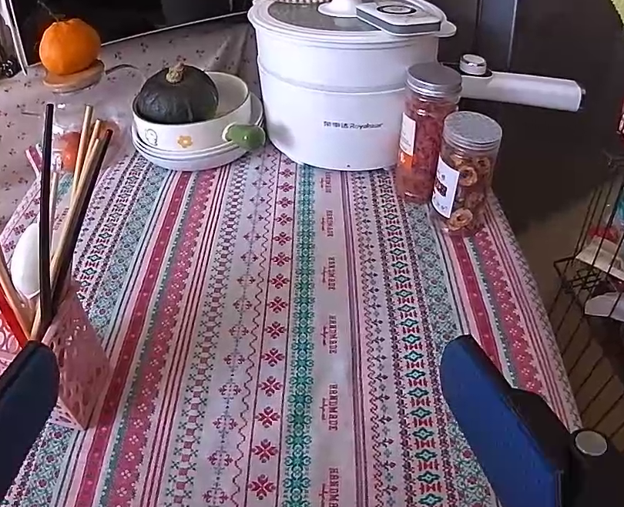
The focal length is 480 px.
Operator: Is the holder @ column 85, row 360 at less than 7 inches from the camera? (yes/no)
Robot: No.
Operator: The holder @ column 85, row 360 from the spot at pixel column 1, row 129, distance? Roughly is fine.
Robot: 21 inches.
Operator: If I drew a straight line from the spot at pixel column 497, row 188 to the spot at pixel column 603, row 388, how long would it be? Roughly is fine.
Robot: 16 inches.
